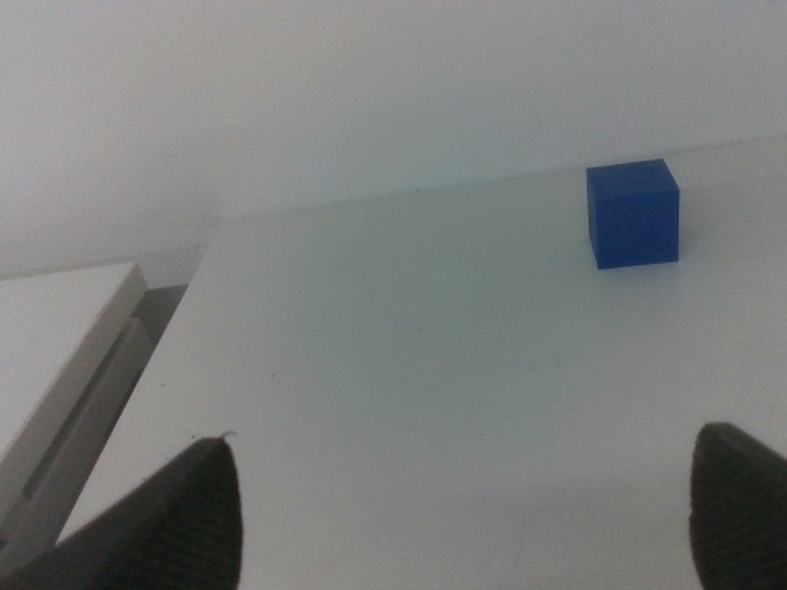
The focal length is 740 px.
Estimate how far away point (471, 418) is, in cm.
38.0
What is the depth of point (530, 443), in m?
0.36
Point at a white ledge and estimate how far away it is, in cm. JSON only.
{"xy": [15, 369], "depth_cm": 48.3}
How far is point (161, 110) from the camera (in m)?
0.59
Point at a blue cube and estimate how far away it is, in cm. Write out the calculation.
Position in the image: (635, 213)
Edges: (629, 162), (640, 265)
Apparent size = √((640 - 629)² + (265 - 162)²) = 104 px
Real size ≈ 6.7 cm
Distance = focal length × real size / apparent size = 740 × 6.7 / 104 = 47.7 cm
